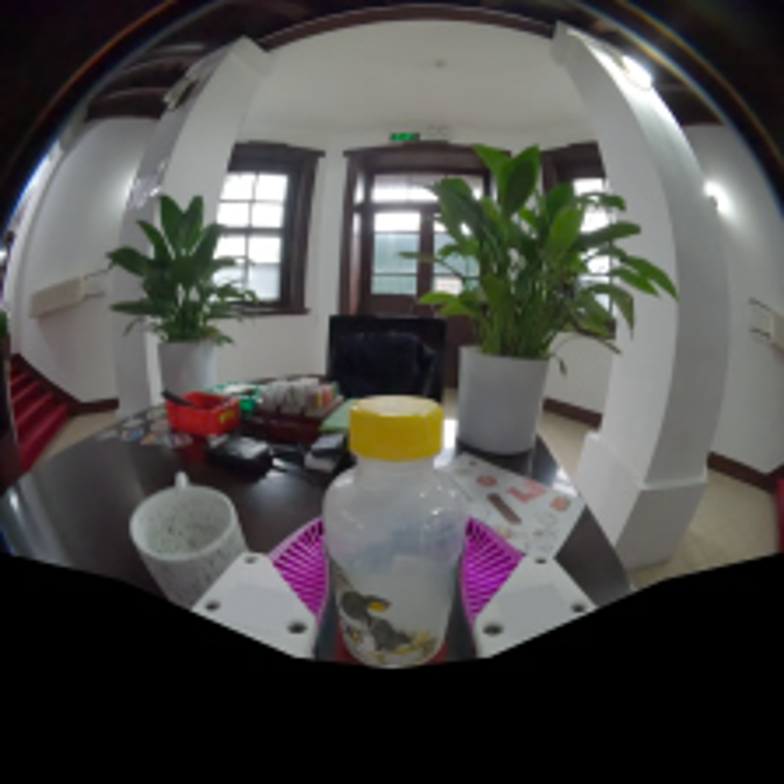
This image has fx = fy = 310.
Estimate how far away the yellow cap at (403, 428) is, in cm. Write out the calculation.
Real size: about 3.0 cm
Edge pixels: (351, 428), (439, 428)
Size in the image = 439 - 351 = 88 px
Depth = focal length * real size / size in the image = 310 * 3.0 / 88 = 10.6 cm
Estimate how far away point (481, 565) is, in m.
0.10
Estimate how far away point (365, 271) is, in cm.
347.2
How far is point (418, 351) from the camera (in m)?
0.93
